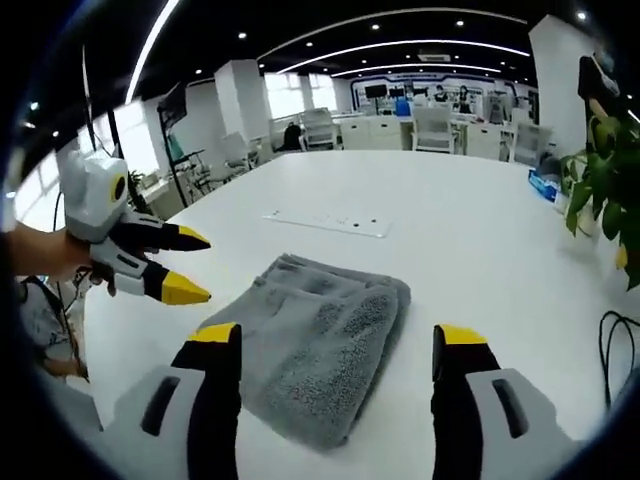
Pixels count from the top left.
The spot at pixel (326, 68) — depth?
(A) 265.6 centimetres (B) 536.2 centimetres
B
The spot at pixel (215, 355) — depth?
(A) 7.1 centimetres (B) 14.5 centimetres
A
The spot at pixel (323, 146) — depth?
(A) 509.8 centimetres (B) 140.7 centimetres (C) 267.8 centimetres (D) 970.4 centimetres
C
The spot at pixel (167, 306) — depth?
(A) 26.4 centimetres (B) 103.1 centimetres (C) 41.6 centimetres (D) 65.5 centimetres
A
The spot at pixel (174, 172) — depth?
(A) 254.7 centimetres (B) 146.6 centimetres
B
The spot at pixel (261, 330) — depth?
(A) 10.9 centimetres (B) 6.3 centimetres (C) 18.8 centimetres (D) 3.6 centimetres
C
